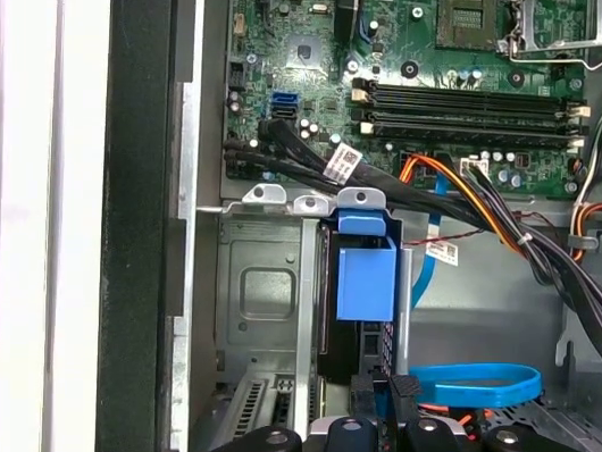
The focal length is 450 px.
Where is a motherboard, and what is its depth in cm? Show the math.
Pixel: (371, 45)
Edge pixels: (227, 66), (583, 71)
Size in pixels = √((583 - 227)² + (71 - 66)²) = 356 px
True size ≈ 24.5 cm
Depth = focal length × true size / size in pixels = 450 × 24.5 / 356 = 31.0 cm
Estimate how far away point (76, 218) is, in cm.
31.0
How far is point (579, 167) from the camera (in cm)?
30.4
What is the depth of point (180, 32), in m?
0.145
